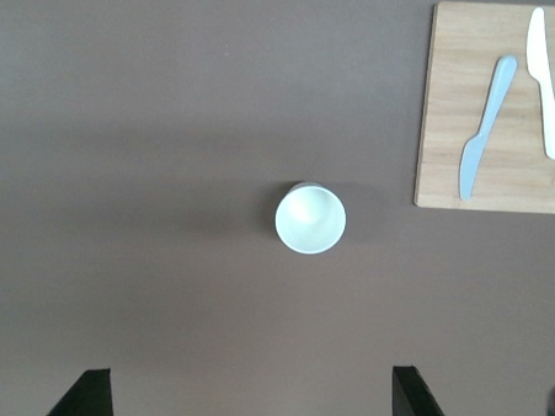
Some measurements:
What's the camera depth reading for the spot at pixel (28, 392)?
Roughly 67.2cm.
distance the spot at pixel (340, 330) and the spot at pixel (297, 302)
Roughly 7.0cm.
Which has more distance from the camera: the spot at pixel (22, 399) or the spot at pixel (298, 143)?
The spot at pixel (22, 399).
i need the depth for the spot at pixel (462, 133)
Roughly 55.8cm.
Tell me the distance from the viewpoint to the spot at pixel (480, 209).
Roughly 57.9cm.
What depth does the camera see the spot at pixel (297, 302) at?
Roughly 62.7cm.
